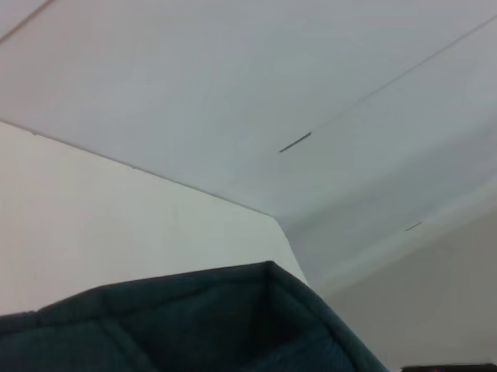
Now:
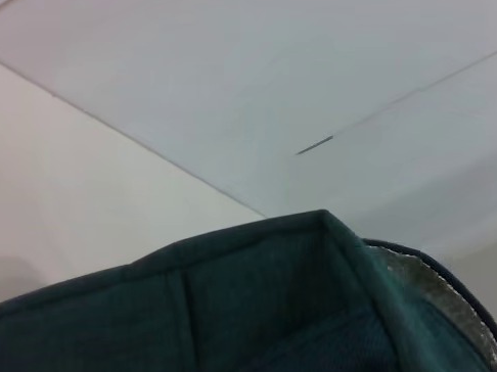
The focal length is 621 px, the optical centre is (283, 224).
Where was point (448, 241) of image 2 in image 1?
[450, 210]
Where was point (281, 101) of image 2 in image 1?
[255, 109]
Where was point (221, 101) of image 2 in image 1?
[196, 117]
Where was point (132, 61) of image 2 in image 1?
[103, 95]
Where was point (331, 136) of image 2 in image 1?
[311, 132]
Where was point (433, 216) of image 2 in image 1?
[429, 189]
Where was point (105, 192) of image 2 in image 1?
[93, 218]
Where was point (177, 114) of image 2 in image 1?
[155, 134]
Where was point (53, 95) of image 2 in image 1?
[34, 133]
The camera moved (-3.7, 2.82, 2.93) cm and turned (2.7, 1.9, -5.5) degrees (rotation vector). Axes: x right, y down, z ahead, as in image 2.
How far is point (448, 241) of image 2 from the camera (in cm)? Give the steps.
In image 1: (450, 210)
Lens distortion: small
With the camera's turn undone = (450, 210) rotated by (-2.7, -1.9, 5.5) degrees = (427, 254)
Disparity in x = 427 − 448 = -21 px
Pixels from centre = 427 − 283 = 144 px
Depth = (focal length × move right − pixels from centre × move ahead) / disparity = (621 × (-3.7) − 144 × 2.93) / (-21) = (-2297.7 − 421.92) / (-21) = -2719.62 / (-21) = 129.5 cm
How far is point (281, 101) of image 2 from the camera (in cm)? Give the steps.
In image 1: (255, 109)
Lens distortion: small
With the camera's turn undone = (255, 109) rotated by (-2.7, -1.9, 5.5) degrees = (244, 136)
Disparity in x = 244 − 281 = -37 px
Pixels from centre = 244 − 283 = -39 px
Depth = (focal length × move right − pixels from centre × move ahead) / disparity = (621 × (-3.7) − (-39) × 2.93) / (-37) = (-2297.7 − (-114.27)) / (-37) = -2183.43 / (-37) = 59.0 cm
